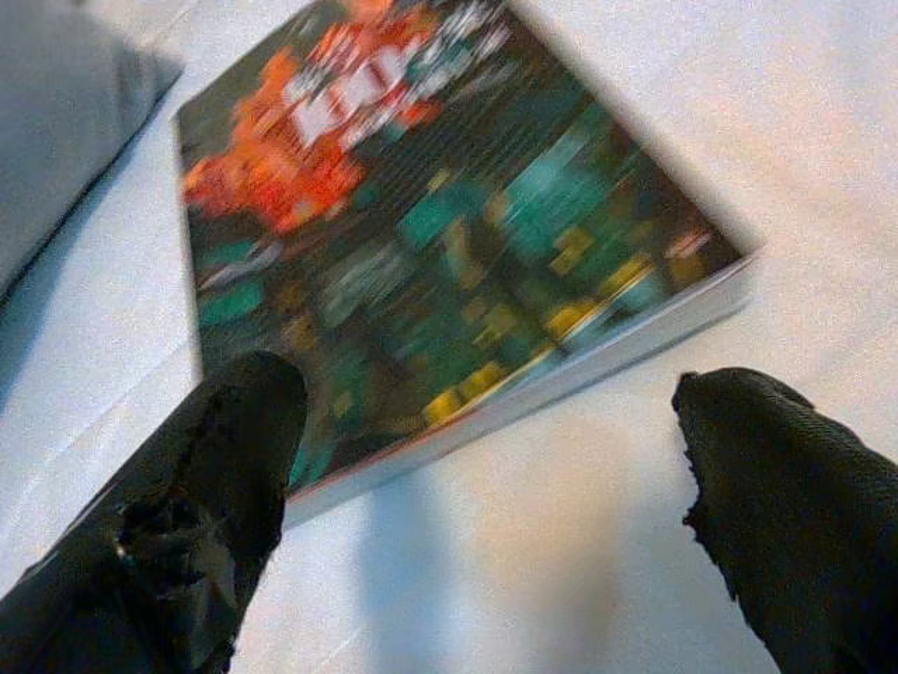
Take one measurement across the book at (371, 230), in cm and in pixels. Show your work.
True span ≈ 14.4 cm
Endpoints: (195, 315), (617, 113)
Span in the image = √((617 - 195)² + (315 - 113)²) = 468 px
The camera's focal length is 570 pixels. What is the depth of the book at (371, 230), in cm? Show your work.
Distance = focal length × true span / span in the image = 570 × 14.4 / 468 = 17.5 cm
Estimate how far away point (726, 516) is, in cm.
8.6
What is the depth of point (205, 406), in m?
0.07
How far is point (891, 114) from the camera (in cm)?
14.3
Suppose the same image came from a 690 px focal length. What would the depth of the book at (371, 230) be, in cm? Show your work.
Distance = focal length × true span / span in the image = 690 × 14.4 / 468 = 21.2 cm
